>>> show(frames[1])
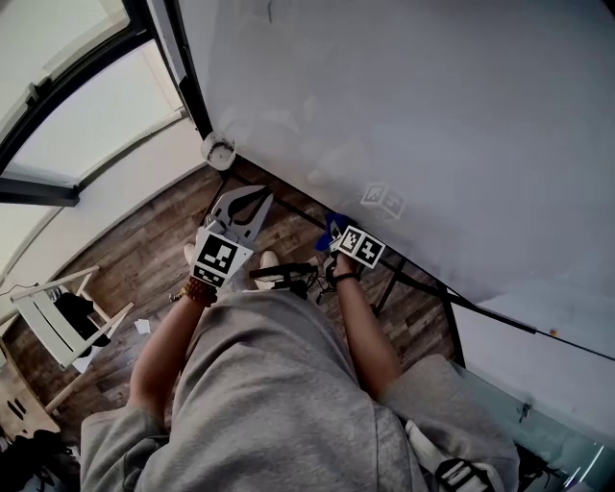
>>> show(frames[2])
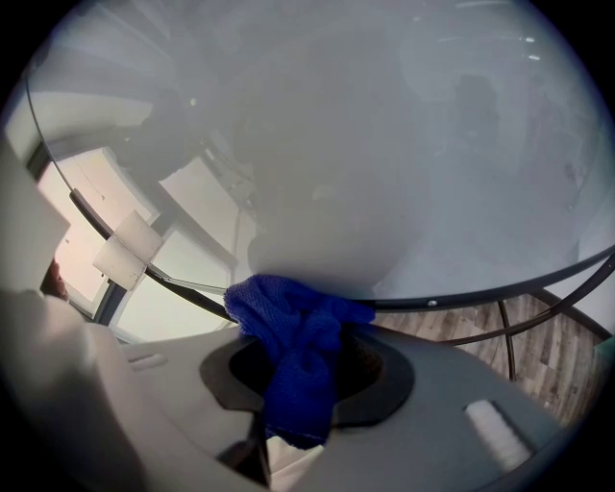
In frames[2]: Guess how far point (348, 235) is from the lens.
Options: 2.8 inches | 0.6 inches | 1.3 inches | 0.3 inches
2.8 inches
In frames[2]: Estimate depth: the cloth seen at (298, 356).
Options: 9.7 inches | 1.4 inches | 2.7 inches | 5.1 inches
2.7 inches
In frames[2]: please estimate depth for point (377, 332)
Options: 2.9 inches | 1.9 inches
2.9 inches
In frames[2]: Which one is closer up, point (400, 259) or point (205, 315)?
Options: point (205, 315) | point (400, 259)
point (400, 259)
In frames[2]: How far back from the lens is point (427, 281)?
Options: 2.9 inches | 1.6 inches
2.9 inches
